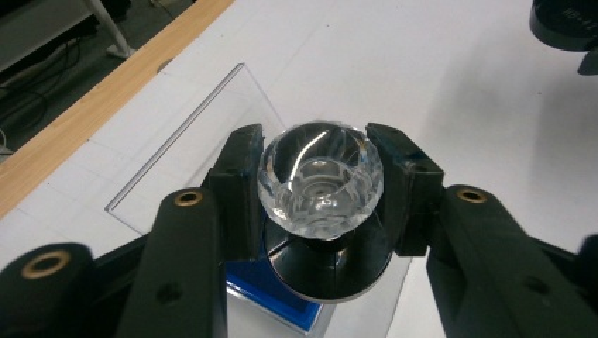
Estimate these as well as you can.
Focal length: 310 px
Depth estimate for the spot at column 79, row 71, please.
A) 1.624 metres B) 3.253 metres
A

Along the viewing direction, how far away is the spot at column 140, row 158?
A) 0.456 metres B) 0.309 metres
B

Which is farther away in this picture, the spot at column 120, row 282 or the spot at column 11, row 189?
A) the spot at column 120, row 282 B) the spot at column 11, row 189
B

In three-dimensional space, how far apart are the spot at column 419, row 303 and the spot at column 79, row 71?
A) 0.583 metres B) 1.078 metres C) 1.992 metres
C

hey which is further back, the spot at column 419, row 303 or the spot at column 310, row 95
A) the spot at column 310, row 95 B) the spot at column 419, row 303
A

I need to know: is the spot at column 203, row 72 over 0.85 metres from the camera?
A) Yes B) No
B

